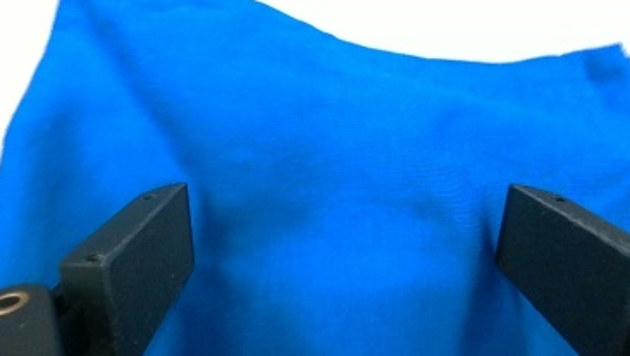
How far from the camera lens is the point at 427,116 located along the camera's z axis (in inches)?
4.29

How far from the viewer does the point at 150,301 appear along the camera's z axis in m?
0.072

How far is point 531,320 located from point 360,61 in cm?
8.7

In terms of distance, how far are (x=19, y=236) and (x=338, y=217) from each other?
0.258 ft

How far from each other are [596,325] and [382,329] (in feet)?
0.138

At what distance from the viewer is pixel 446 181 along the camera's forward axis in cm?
10.2

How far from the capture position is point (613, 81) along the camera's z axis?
134 mm

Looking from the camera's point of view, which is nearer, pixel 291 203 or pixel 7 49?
pixel 291 203

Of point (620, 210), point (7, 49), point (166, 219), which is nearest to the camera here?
point (166, 219)

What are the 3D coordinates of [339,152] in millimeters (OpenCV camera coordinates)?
(7, -7, 102)

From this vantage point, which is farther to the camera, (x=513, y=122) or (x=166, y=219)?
(x=513, y=122)

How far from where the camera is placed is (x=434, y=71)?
4.86 inches

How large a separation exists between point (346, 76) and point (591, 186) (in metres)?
0.075

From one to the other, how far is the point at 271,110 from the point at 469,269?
0.067 meters

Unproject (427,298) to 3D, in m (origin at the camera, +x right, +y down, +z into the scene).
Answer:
(0.028, 0.030, 0.093)

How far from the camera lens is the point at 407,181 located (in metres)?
0.102

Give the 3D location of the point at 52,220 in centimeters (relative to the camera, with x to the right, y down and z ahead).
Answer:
(-6.6, 1.1, 9.2)

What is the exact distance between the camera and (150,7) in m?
0.119

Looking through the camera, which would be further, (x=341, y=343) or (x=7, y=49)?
(x=7, y=49)

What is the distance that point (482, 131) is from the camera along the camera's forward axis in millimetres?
108

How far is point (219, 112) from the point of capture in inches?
4.09

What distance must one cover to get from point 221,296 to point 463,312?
59 millimetres

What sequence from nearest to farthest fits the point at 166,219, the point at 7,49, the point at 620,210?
the point at 166,219 → the point at 620,210 → the point at 7,49
